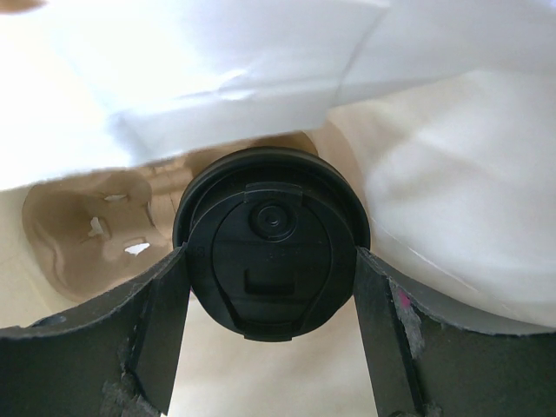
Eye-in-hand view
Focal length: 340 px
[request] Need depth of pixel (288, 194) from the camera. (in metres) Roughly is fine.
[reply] Roughly 0.13 metres
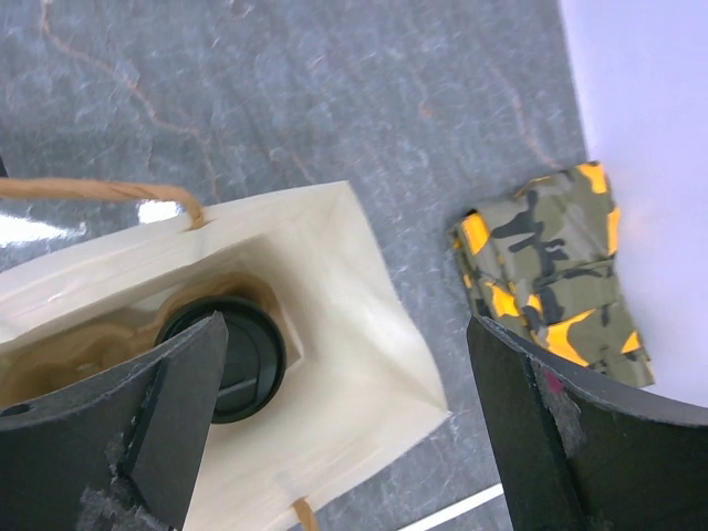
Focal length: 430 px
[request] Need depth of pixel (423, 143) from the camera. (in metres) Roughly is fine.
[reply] Roughly 0.52 metres
